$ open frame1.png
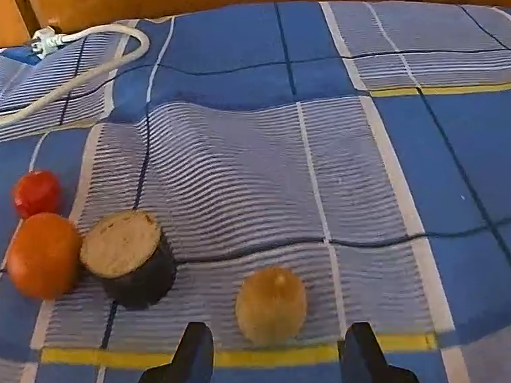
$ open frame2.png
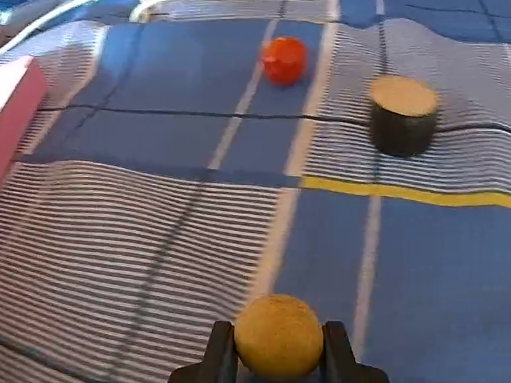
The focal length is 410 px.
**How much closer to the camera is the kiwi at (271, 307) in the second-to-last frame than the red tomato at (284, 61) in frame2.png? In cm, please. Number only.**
8.1

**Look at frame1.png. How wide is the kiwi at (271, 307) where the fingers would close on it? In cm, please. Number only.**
2.6

